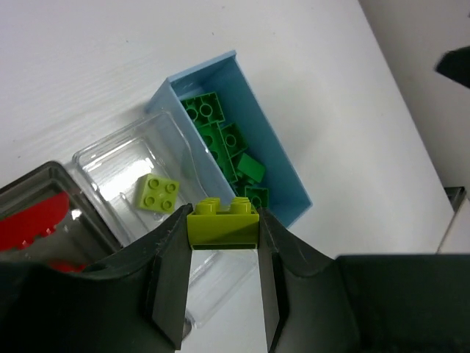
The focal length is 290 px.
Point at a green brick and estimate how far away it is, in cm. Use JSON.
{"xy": [203, 108], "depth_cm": 29.4}
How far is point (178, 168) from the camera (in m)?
0.290
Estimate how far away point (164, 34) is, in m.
0.302
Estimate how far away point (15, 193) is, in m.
0.181
